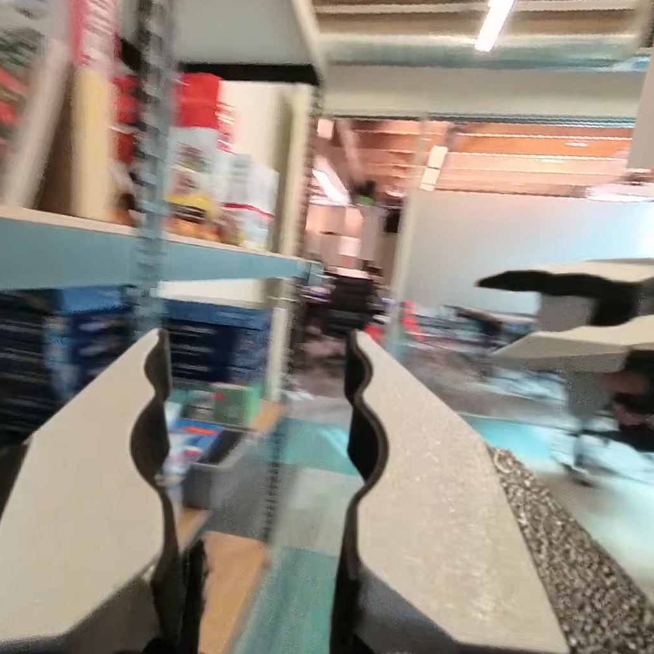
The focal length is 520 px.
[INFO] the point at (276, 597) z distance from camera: 1.73 m.
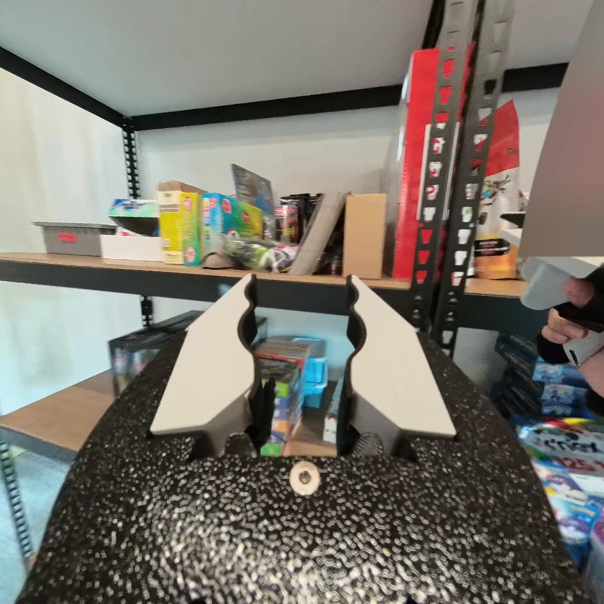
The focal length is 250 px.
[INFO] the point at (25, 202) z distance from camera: 1.43 m.
